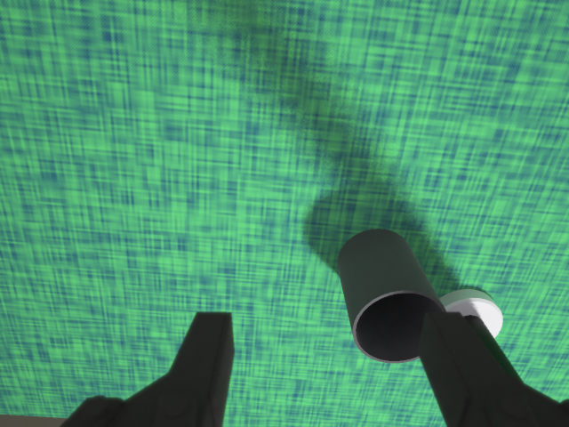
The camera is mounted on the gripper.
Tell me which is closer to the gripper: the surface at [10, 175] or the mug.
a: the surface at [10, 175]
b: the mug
b
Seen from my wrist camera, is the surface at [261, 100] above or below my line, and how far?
0.8 cm up
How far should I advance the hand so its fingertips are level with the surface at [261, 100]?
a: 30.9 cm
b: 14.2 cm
a
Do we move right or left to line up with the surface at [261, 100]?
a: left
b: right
a
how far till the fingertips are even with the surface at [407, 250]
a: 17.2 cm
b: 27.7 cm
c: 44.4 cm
b
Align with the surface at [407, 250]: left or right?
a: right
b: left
a
